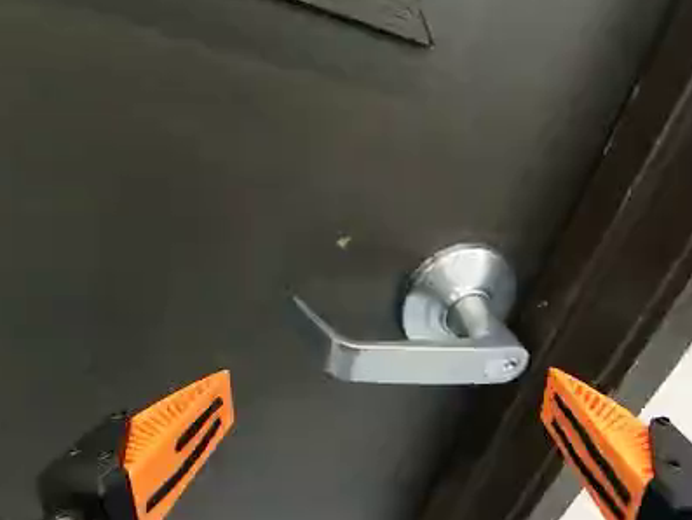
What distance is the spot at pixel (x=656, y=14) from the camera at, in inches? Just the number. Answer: 8.8
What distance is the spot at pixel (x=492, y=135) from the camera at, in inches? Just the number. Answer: 9.4
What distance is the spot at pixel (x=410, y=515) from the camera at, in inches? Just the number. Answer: 15.9
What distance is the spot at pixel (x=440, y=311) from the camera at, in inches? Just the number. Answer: 10.7
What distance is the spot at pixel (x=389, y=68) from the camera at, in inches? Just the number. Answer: 8.3
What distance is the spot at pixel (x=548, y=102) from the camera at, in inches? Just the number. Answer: 9.2
